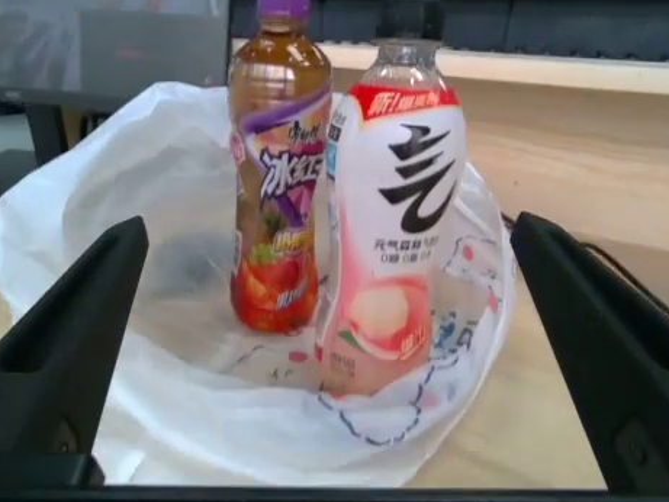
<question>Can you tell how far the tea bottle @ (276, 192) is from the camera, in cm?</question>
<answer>29.7 centimeters</answer>
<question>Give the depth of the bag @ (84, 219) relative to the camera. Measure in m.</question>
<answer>0.262 meters</answer>
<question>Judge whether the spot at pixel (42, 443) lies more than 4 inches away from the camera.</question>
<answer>no</answer>
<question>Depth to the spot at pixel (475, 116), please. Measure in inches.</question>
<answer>20.9 inches</answer>
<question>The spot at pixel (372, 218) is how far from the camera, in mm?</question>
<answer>228 millimeters</answer>
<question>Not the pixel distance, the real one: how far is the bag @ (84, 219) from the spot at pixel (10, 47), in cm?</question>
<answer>38.8 centimeters</answer>
